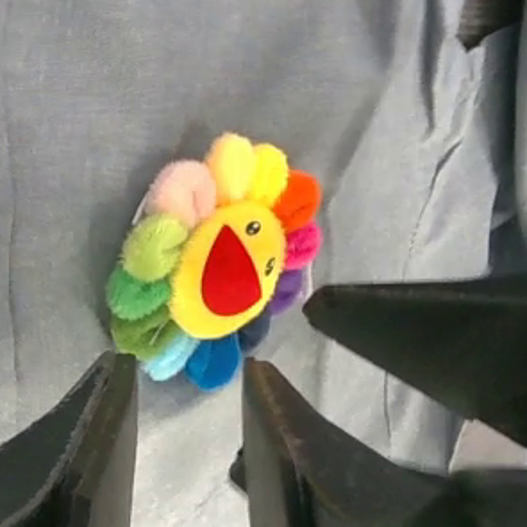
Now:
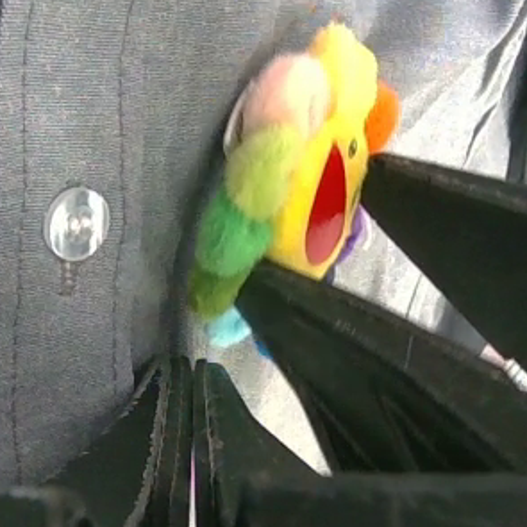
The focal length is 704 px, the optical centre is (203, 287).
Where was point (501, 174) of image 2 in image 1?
[490, 204]
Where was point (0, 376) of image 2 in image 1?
out of view
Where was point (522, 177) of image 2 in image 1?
[521, 209]
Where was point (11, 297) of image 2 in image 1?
out of view
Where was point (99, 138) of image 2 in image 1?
out of view
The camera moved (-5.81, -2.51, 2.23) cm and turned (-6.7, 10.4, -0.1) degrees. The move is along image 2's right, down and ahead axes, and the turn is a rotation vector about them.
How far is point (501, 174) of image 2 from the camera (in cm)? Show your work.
Same point in image 1: (490, 204)
Lens distortion: small
Corrected for the turn = (490, 204) rotated by (6.7, -10.4, 0.1) degrees = (354, 126)
Disparity in x = 354 - 501 = -147 px
Pixels from centre = 354 - 203 = 151 px
Depth = (focal length · move right - pixels from centre · move ahead) / disparity = (704 · (-5.81) - 151 · 2.23) / (-147) = (-4090.24 - 336.73) / (-147) = -4426.97 / (-147) = 30.1 cm
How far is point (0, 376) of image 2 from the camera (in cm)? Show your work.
Same point in image 1: out of view, so can't triangulate
Estimated depth ≈ 10.6 cm
